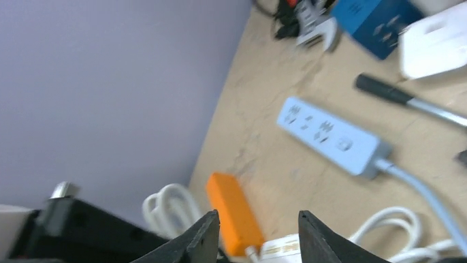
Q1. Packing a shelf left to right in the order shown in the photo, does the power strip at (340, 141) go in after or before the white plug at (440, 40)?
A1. Before

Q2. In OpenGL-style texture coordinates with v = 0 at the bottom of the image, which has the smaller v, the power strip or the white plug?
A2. The power strip

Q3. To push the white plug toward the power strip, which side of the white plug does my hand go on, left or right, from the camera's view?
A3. Right

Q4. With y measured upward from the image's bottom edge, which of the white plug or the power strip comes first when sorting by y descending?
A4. The white plug

